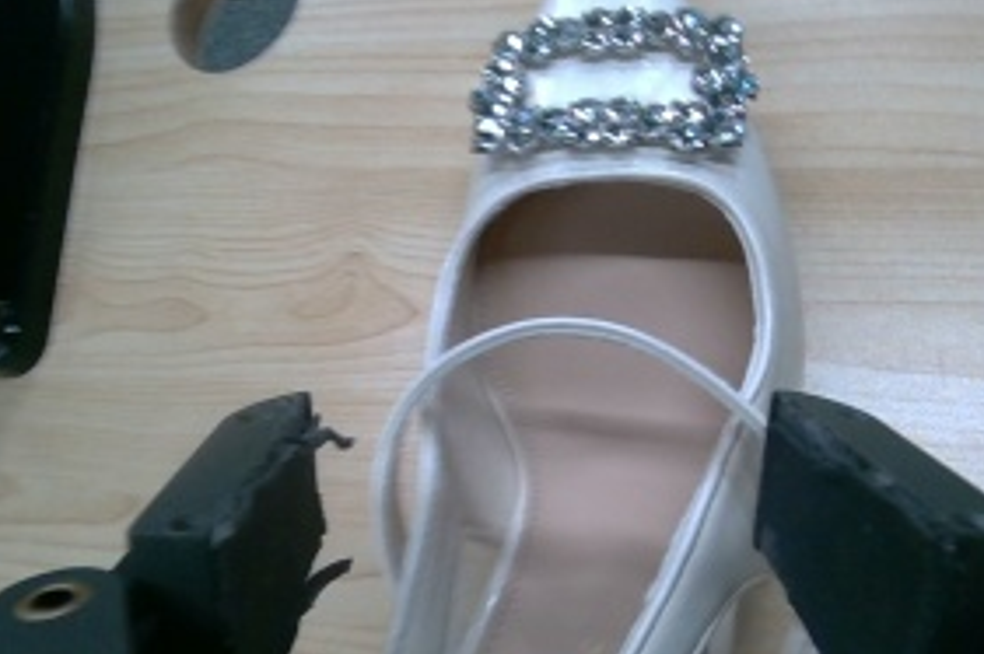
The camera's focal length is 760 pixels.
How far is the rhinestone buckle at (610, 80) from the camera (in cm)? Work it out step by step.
Actual size ≈ 5.5 cm
Edges: (481, 80), (754, 80)
Apparent size = 754 - 481 = 273 px
Distance = focal length · actual size / apparent size = 760 · 5.5 / 273 = 15.3 cm
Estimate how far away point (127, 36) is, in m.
0.256
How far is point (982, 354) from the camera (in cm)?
16.2
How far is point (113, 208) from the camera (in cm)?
24.3
